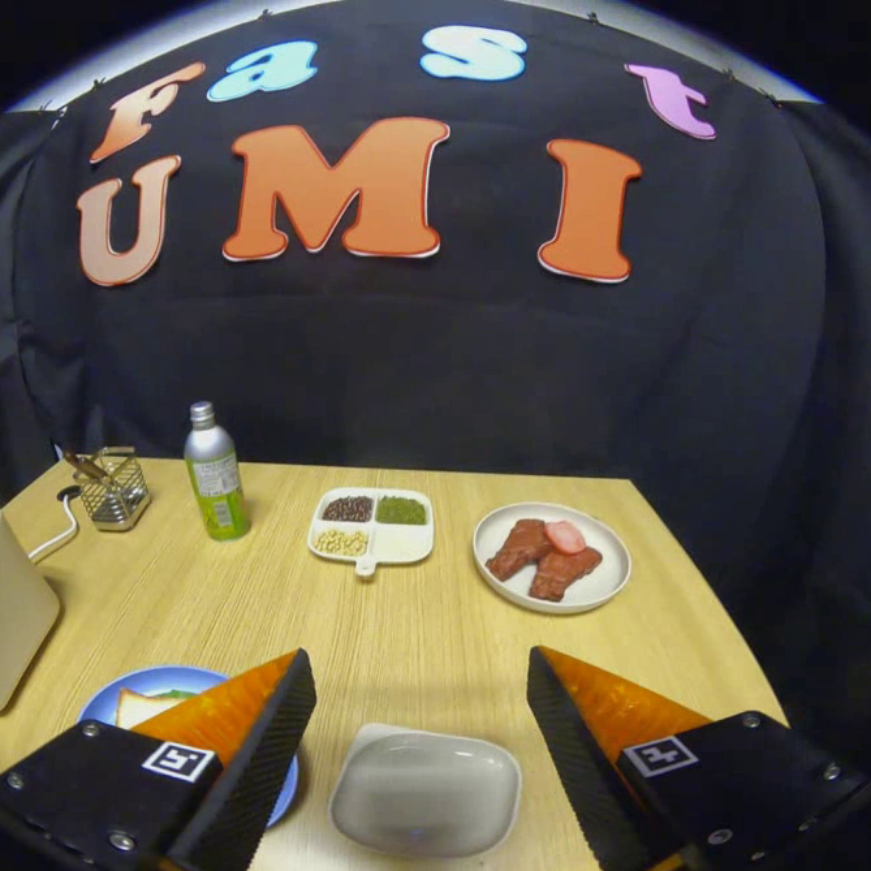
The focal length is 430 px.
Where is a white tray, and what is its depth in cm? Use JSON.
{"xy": [401, 542], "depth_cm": 54.4}
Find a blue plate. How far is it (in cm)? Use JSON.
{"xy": [146, 681], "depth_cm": 28.8}
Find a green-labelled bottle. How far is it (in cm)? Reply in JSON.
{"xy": [210, 451], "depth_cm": 47.0}
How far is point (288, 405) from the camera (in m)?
0.768
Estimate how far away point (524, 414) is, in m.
0.744
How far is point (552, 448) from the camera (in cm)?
78.0
